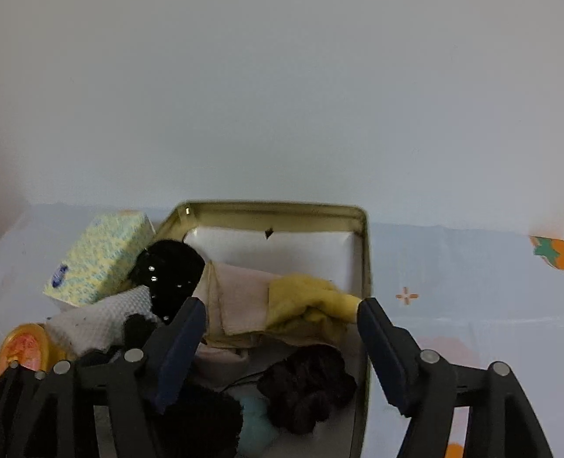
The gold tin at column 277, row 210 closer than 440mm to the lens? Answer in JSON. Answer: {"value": true}
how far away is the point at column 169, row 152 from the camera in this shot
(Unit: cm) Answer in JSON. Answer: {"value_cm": 32.0}
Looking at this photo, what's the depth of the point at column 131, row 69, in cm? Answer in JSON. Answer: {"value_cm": 24.3}
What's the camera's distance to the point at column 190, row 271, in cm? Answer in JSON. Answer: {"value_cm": 20.8}
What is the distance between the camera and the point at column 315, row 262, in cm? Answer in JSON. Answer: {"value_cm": 28.9}
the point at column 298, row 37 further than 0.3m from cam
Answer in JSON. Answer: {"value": false}
